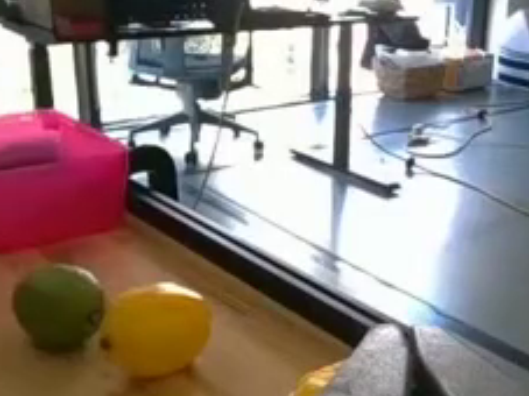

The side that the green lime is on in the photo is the left.
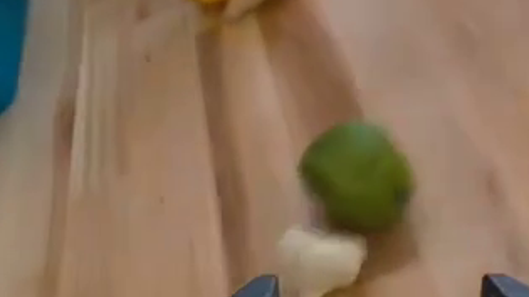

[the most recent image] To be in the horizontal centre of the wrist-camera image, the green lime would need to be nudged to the left.
